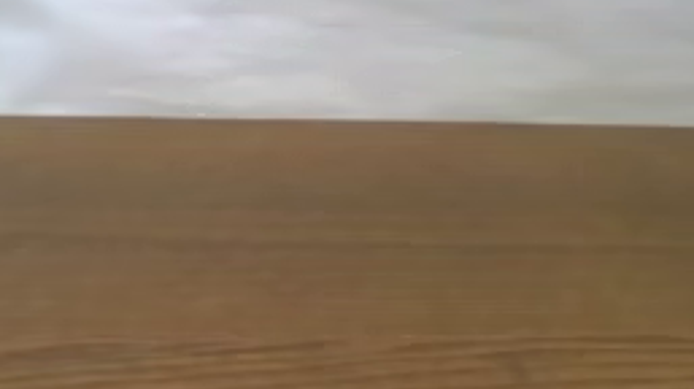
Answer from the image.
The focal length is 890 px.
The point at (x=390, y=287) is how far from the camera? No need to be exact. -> I'd say 0.45 m.
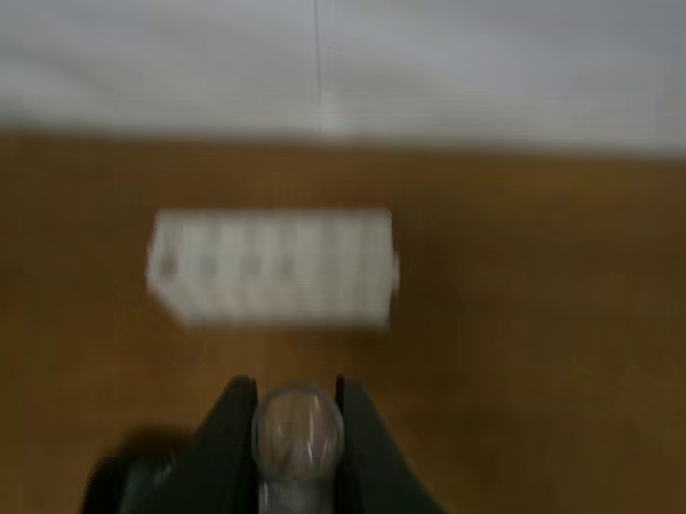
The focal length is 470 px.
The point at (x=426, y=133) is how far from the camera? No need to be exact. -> I'd say 0.48 m.
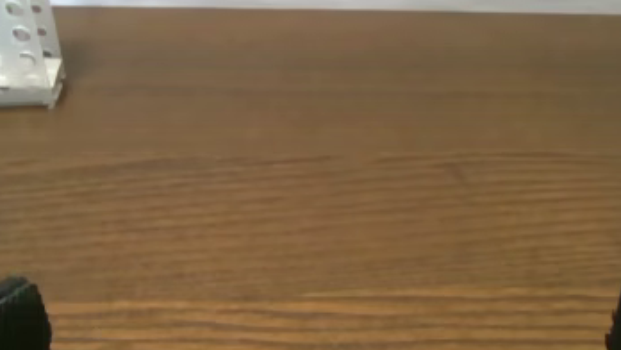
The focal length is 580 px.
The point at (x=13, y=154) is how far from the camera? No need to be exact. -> I'd say 0.40 m.
